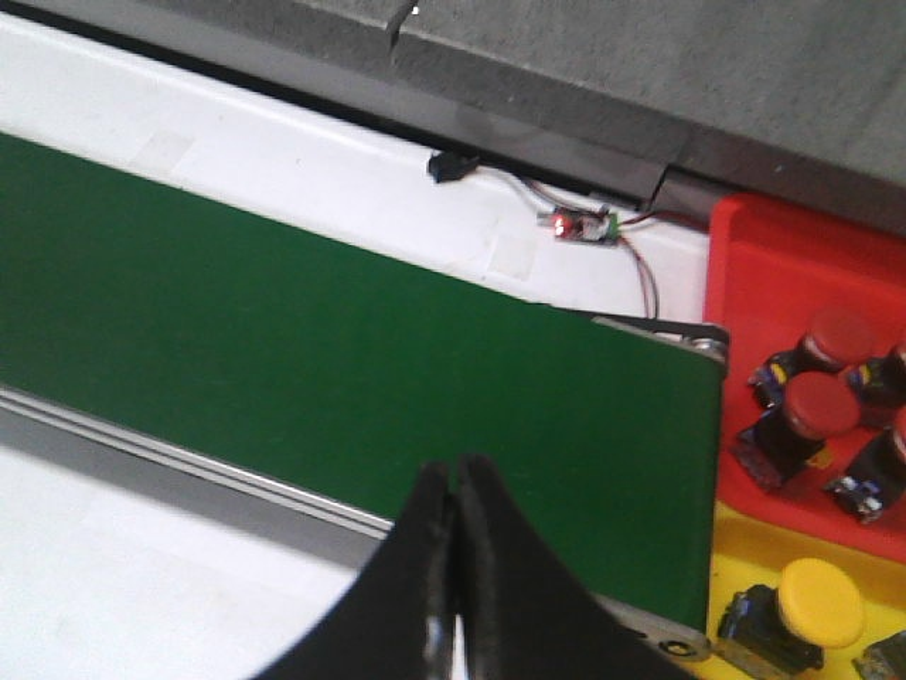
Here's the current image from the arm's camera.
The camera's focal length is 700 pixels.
width of the yellow button at <823, 612> - 36 mm.
the red button at <818, 407> grasp width - 36 mm.
the red tray at <784, 261> distance to camera - 529 mm.
